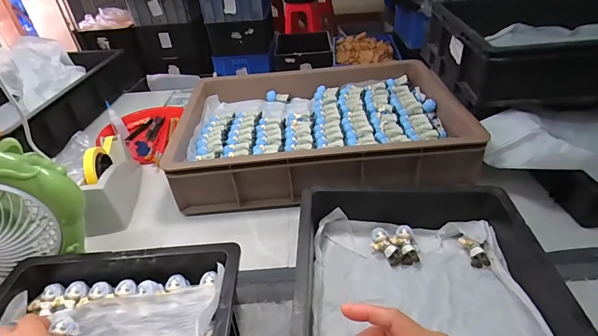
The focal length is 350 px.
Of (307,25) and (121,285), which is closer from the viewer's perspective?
(121,285)

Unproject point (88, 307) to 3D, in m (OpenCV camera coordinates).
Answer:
(-0.272, 0.180, 0.450)

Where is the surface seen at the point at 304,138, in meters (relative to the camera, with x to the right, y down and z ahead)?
(0.012, -0.061, 0.710)

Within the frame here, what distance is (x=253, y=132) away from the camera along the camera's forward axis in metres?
0.742

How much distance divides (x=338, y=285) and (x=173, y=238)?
1.007 ft

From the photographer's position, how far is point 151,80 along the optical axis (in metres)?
1.573

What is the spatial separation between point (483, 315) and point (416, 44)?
147.9 cm

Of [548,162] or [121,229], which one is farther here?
[121,229]

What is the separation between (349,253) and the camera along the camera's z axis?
55.7cm

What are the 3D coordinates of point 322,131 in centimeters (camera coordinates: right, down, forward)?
(4.8, -7.6, 72.9)

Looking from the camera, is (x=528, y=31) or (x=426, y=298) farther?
(x=528, y=31)

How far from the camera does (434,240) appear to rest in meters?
0.549

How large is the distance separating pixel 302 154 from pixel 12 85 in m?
0.990

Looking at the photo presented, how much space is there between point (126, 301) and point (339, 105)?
0.574 meters

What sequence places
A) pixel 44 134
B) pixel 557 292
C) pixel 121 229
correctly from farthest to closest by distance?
pixel 44 134 → pixel 121 229 → pixel 557 292

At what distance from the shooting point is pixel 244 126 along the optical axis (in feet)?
2.487

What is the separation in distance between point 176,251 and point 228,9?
1744mm

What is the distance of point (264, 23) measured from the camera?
1951mm

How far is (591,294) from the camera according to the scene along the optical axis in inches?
17.13

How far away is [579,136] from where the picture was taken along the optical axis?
0.637 m

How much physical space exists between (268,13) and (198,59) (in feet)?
1.696

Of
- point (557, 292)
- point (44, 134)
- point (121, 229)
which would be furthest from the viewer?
point (44, 134)

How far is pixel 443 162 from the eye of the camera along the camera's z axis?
0.606 metres
